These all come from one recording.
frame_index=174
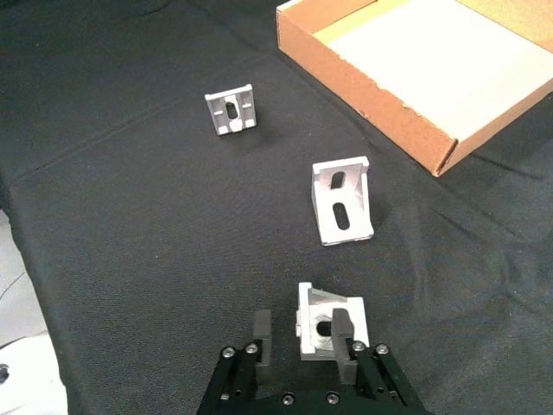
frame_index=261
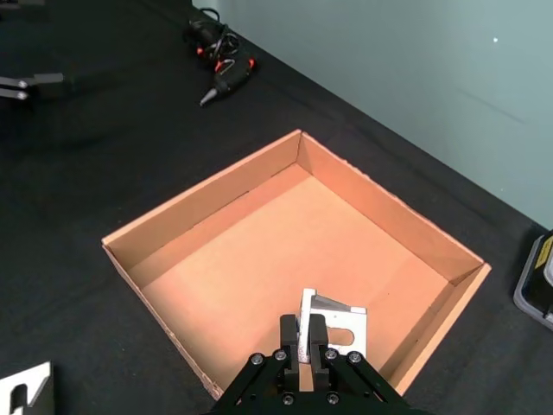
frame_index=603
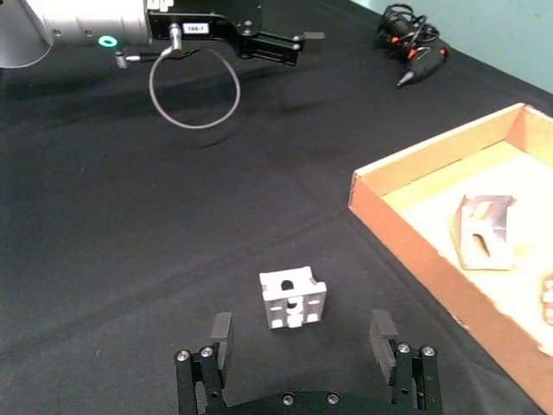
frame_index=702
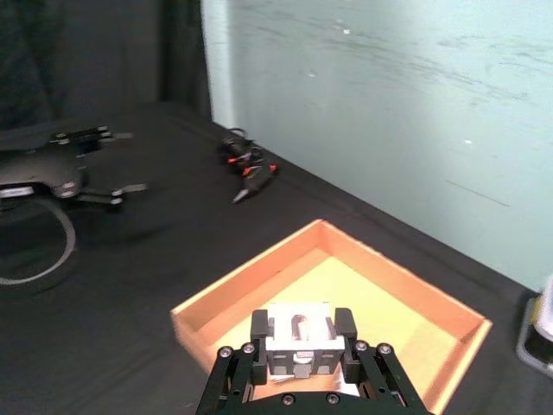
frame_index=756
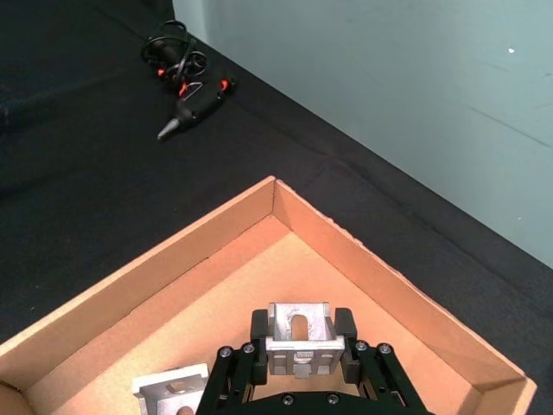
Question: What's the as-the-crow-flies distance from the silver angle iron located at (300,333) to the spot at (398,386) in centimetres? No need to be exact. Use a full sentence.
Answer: The 3D distance between the silver angle iron located at (300,333) and the spot at (398,386) comes to 11 centimeters.

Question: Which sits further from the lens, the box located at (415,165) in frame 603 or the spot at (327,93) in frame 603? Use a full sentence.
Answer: Of the spot at (327,93) in frame 603 and the box located at (415,165) in frame 603, the more remote from the camera is the spot at (327,93) in frame 603.

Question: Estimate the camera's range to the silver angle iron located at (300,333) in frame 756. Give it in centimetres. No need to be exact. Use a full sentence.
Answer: The scene depth at the silver angle iron located at (300,333) in frame 756 is 22 centimeters.

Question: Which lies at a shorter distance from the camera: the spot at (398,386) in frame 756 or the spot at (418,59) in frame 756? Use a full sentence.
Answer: Measured from the camera, the closer of the spot at (398,386) in frame 756 and the spot at (418,59) in frame 756 is the spot at (398,386) in frame 756.

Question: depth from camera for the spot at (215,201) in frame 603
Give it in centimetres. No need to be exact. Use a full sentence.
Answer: The camera sees the spot at (215,201) in frame 603 at a depth of 29 centimeters.

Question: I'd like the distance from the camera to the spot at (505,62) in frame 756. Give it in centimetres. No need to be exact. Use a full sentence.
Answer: From where the picture was taken, the spot at (505,62) in frame 756 is about 45 centimeters away.

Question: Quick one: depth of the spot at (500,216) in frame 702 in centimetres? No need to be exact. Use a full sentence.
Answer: The spot at (500,216) in frame 702 has a depth from the camera of 64 centimeters.

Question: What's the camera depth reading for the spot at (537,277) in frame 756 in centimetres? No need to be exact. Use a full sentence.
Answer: Seen from the camera, the spot at (537,277) in frame 756 lies at a depth of 27 centimeters.

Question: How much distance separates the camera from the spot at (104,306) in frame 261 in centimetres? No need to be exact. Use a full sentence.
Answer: The distance from the camera to the spot at (104,306) in frame 261 is 24 centimeters.

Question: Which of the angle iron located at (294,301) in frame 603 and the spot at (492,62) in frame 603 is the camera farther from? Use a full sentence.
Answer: Of the angle iron located at (294,301) in frame 603 and the spot at (492,62) in frame 603, the one with the larger depth is the spot at (492,62) in frame 603.

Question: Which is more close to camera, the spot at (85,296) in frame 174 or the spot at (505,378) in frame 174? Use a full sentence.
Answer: Between the spot at (85,296) in frame 174 and the spot at (505,378) in frame 174, the one closer to the camera is the spot at (505,378) in frame 174.

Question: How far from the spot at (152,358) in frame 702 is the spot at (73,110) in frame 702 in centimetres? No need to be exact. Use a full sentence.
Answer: The spot at (152,358) in frame 702 lies at a distance from the spot at (73,110) in frame 702 of about 69 centimeters.

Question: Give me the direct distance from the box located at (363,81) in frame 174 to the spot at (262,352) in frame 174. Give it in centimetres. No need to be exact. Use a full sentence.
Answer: The actual distance between the box located at (363,81) in frame 174 and the spot at (262,352) in frame 174 is close to 21 centimeters.

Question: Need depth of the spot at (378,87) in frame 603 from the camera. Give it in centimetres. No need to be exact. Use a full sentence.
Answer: The scene depth at the spot at (378,87) in frame 603 is 42 centimeters.

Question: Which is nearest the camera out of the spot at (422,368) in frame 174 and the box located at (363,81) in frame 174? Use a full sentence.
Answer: Comparing how far the spot at (422,368) in frame 174 and the box located at (363,81) in frame 174 are from the camera, the nearer is the spot at (422,368) in frame 174.

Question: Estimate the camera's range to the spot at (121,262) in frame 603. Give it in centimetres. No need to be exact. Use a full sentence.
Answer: The spot at (121,262) in frame 603 sits 25 centimeters from the camera.

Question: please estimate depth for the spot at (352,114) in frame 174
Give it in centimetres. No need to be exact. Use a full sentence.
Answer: From where the picture was taken, the spot at (352,114) in frame 174 is about 29 centimeters away.

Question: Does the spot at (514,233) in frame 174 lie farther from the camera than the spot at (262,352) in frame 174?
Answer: yes

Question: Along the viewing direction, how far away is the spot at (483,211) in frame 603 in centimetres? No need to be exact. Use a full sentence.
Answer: The camera is separated from the spot at (483,211) in frame 603 by 27 centimeters.

